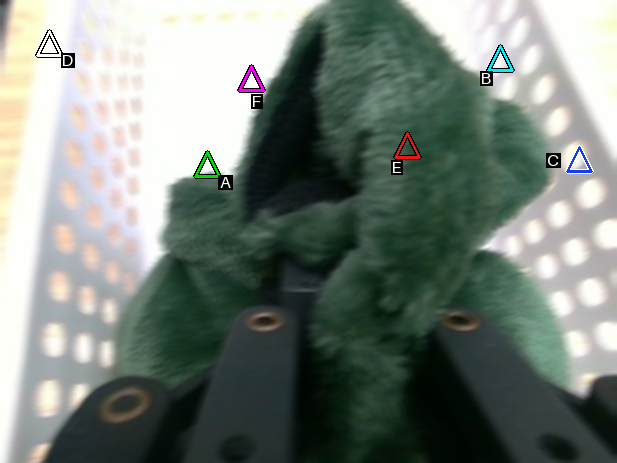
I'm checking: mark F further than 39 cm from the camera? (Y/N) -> N
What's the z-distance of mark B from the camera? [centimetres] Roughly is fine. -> 17
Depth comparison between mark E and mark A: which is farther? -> mark A
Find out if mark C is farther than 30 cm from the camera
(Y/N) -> N
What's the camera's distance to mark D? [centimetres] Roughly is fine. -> 13
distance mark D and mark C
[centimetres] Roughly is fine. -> 17
